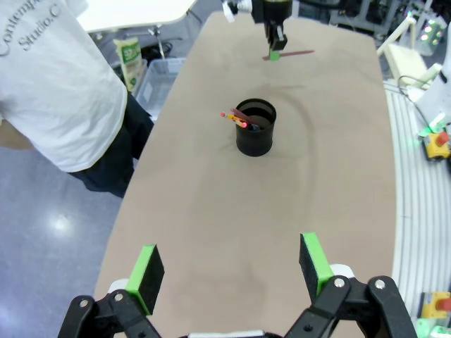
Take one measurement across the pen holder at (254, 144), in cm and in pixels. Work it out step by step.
Physical span ≈ 12.3 cm
Opposite edges: (254, 156), (257, 99)
Span in the image = √((257 - 254)² + (156 - 99)²) = 57 px
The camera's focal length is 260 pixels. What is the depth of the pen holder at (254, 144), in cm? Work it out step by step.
Depth = focal length · physical span / span in the image = 260 · 12.3 / 57 = 56.1 cm
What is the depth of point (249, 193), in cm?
52.3
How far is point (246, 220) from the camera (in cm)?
50.1
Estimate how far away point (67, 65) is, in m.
0.494
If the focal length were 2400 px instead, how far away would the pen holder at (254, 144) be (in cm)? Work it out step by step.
Depth = focal length · physical span / span in the image = 2400 · 12.3 / 57 = 517.9 cm
